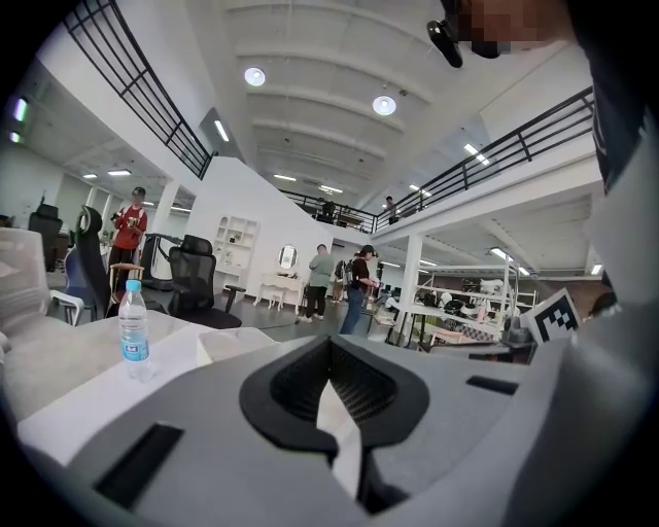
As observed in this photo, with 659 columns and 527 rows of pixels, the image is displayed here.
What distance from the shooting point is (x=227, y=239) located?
10.922 ft

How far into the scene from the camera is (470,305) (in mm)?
2019

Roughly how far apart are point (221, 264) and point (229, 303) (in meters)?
2.40

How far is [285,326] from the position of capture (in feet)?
8.26

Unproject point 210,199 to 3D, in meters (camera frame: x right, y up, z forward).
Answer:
(-3.019, 1.597, 3.251)

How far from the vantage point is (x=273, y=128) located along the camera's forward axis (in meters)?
4.62

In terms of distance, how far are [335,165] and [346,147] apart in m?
1.14

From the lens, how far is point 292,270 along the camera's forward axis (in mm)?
3809

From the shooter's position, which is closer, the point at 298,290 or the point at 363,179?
the point at 298,290

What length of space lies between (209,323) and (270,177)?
8444mm

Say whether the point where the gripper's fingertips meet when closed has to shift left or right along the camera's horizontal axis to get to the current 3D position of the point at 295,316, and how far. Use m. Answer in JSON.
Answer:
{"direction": "left", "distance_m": 0.732}

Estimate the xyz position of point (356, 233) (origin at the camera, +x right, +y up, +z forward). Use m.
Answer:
(1.078, 1.094, 5.860)

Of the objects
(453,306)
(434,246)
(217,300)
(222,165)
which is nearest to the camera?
(453,306)

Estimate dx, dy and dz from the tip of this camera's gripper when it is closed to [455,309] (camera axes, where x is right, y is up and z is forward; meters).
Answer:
(2.229, -0.793, 2.119)

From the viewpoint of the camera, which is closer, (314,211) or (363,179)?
(314,211)

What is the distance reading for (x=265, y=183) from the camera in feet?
12.09

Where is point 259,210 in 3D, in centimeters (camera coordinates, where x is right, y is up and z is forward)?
(-173.1, 128.8, 362.2)

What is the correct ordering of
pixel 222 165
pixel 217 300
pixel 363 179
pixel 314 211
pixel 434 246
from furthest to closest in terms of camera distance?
1. pixel 363 179
2. pixel 314 211
3. pixel 434 246
4. pixel 222 165
5. pixel 217 300

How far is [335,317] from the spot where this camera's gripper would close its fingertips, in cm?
384.7

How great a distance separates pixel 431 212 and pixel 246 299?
4.78 m

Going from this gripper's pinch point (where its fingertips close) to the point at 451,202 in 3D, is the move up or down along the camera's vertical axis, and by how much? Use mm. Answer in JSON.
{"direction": "up", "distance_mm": 1196}

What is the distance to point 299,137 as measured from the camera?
5.14 m

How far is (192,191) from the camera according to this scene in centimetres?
292.8

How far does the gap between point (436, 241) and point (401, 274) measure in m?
2.38

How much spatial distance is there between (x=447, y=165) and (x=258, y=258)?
7388mm

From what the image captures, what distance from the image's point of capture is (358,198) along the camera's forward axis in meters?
8.36
